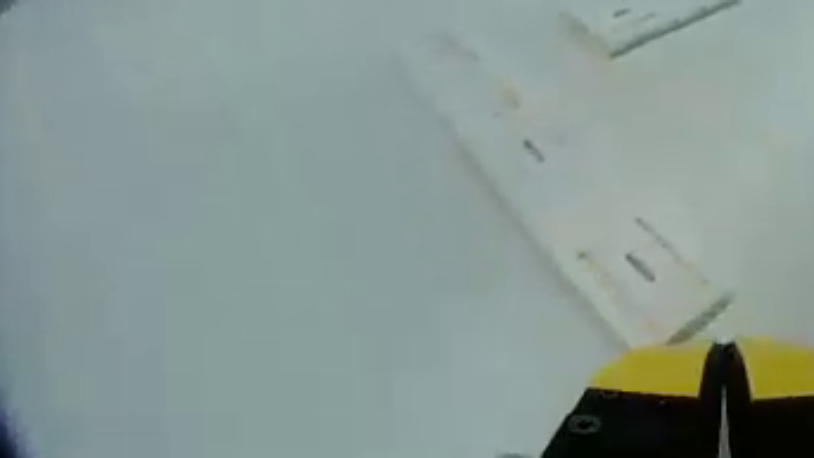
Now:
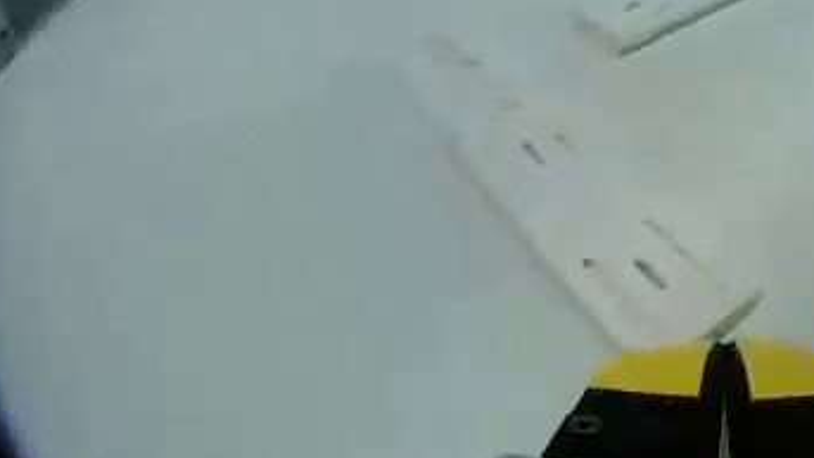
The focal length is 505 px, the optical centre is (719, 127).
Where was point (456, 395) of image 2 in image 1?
[461, 376]
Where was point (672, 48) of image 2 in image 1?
[660, 56]
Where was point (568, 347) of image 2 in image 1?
[566, 332]
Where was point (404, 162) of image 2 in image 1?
[404, 153]
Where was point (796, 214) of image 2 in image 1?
[773, 217]
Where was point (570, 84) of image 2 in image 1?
[564, 85]
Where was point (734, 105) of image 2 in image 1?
[717, 113]
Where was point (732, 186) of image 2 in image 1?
[715, 188]
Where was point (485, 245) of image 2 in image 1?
[485, 235]
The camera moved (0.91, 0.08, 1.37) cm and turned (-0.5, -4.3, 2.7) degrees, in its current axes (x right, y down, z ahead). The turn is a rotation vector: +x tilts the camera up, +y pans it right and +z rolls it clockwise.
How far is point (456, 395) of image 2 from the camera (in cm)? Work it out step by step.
Match in image 1: (461, 376)
Lens distortion: too large to triangulate
Depth by eye ≈ 10.3 cm
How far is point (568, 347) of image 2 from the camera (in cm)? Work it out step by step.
Match in image 1: (566, 332)
Lens distortion: too large to triangulate
Depth by eye ≈ 11.9 cm
